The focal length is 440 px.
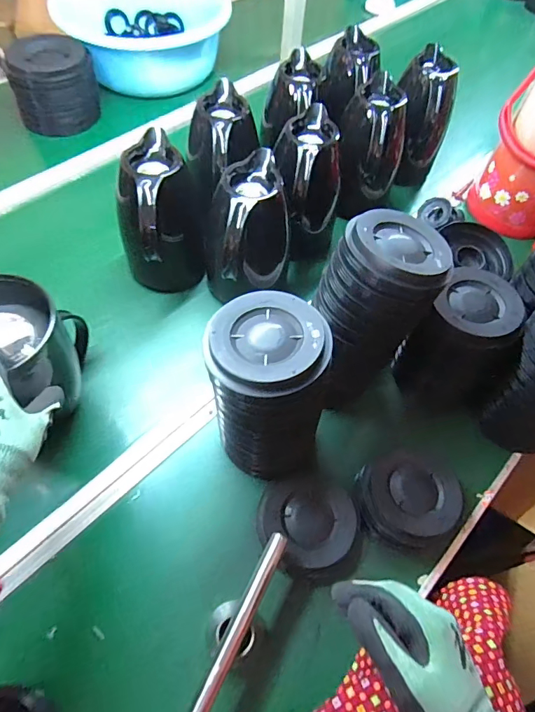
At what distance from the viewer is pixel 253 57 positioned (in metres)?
1.109

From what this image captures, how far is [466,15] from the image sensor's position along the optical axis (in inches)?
60.43

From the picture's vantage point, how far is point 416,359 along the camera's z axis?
2.059 feet

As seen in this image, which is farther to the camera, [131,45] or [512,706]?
[131,45]

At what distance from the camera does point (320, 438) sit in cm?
58.7

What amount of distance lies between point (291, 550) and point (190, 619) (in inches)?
5.34

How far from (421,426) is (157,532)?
0.385 metres

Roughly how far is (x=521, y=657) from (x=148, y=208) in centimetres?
76.0

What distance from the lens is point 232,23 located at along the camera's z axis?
1050mm

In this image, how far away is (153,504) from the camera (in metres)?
0.535

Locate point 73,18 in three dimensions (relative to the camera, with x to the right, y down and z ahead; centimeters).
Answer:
(-48.1, -83.6, 107.9)

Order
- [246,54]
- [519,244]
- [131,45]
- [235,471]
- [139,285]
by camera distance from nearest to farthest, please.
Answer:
1. [235,471]
2. [139,285]
3. [519,244]
4. [131,45]
5. [246,54]

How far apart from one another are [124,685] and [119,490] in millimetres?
197

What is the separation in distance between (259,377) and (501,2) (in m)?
1.802

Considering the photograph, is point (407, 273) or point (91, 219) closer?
point (407, 273)

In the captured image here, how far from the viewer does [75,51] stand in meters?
0.860

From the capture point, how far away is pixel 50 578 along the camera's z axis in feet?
1.556

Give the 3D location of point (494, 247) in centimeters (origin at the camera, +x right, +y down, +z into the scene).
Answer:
(34.5, -16.6, 66.4)

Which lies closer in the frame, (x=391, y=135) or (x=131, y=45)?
(x=391, y=135)

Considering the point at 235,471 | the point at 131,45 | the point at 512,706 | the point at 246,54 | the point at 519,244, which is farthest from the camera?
the point at 246,54

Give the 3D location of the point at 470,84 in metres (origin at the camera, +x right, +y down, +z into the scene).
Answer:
(0.764, -1.023, 1.644)

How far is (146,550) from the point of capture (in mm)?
514

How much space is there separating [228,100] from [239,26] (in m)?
0.567
